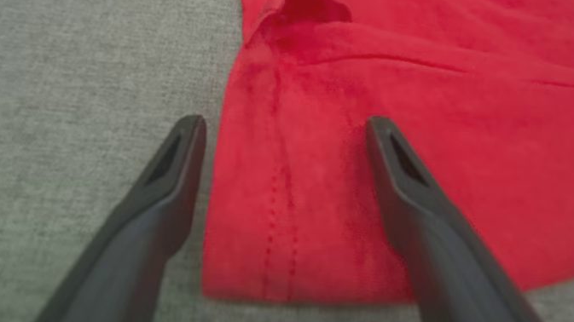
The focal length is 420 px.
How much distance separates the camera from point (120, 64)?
It's roughly 14 cm from the lens.

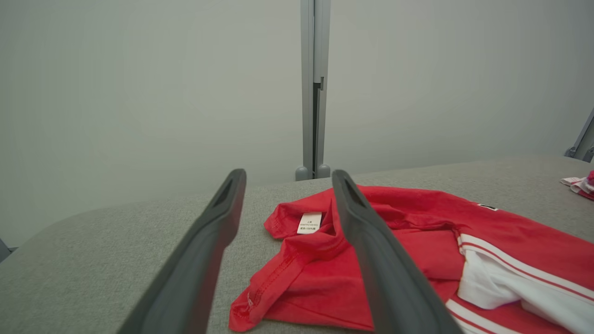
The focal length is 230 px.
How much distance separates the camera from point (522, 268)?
It's roughly 19 cm from the lens.

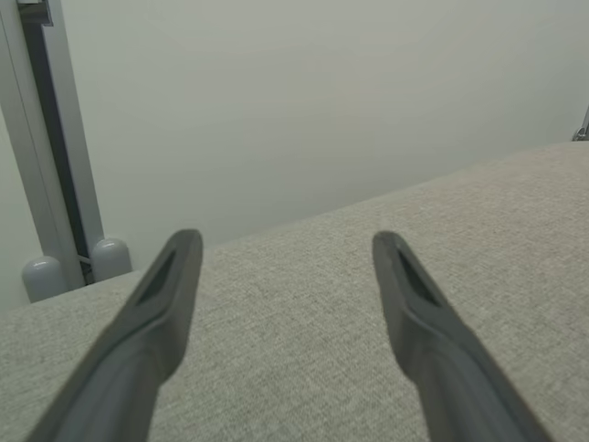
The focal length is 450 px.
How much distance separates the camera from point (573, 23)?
It's roughly 80 cm from the lens.

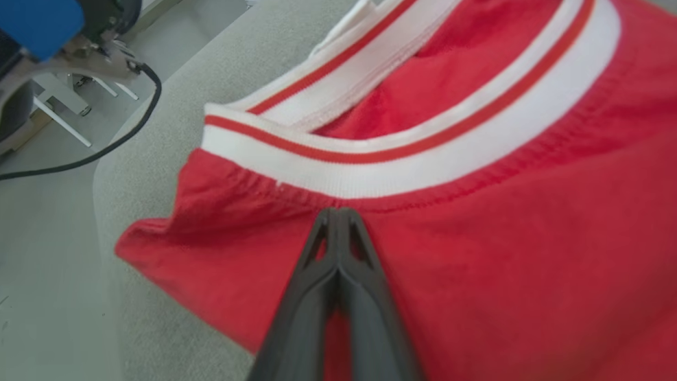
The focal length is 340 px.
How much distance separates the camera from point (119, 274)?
It's roughly 17 cm from the lens.

